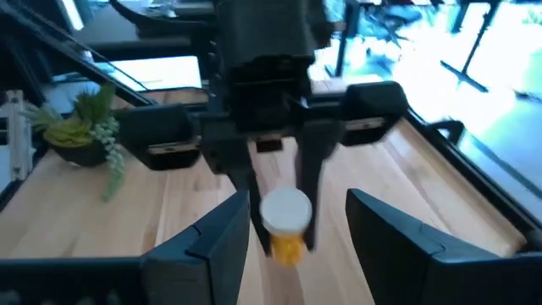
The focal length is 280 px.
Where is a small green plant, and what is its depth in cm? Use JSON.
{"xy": [91, 125], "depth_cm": 44.2}
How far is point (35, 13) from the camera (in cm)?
45.2
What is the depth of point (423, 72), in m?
2.92
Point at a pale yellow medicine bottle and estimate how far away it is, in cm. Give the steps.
Pixel: (284, 207)
Edge pixels: (264, 227), (306, 227)
Size in pixels = 306 − 264 = 42 px
True size ≈ 2.0 cm
Distance = focal length × true size ÷ size in pixels = 280 × 2.0 ÷ 42 = 13.3 cm
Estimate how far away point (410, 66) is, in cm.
303.3
